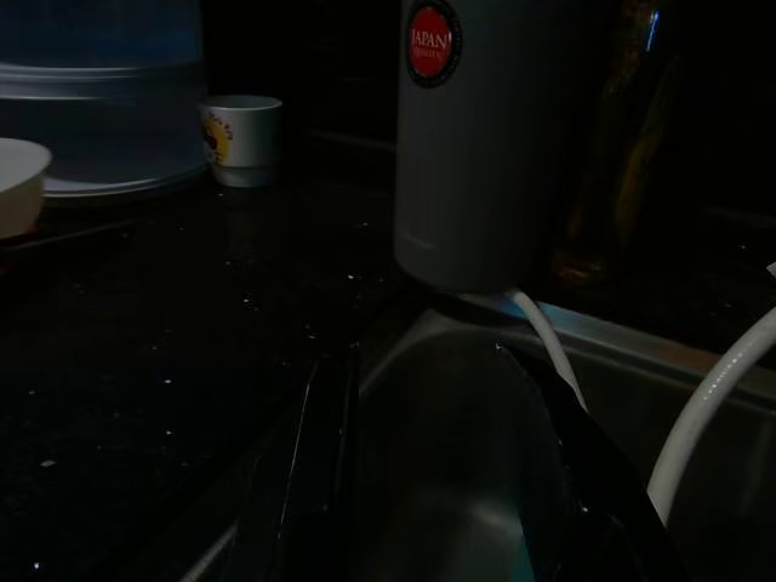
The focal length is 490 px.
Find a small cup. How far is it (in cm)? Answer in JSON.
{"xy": [240, 124], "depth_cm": 47.2}
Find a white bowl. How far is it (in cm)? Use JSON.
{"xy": [26, 160], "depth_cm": 35.0}
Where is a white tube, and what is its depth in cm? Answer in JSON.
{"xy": [755, 342], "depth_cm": 21.0}
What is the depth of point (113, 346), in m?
0.271
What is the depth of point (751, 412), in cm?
30.5
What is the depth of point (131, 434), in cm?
22.0
